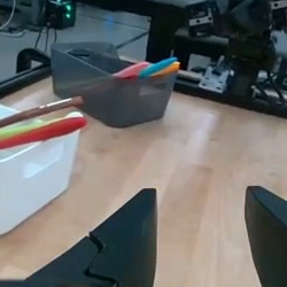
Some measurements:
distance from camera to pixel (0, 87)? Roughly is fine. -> 60 centimeters
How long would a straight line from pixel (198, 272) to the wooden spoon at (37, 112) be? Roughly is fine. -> 24 centimeters
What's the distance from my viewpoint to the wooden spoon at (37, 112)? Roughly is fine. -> 42 centimeters
